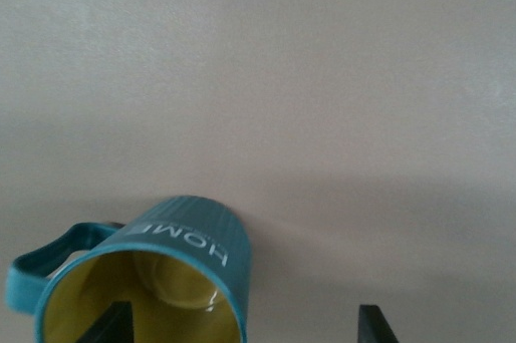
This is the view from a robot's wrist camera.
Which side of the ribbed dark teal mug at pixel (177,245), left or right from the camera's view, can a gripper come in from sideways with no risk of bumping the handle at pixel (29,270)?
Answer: right
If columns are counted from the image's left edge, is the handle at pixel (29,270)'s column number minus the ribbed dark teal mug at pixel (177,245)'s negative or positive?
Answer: negative
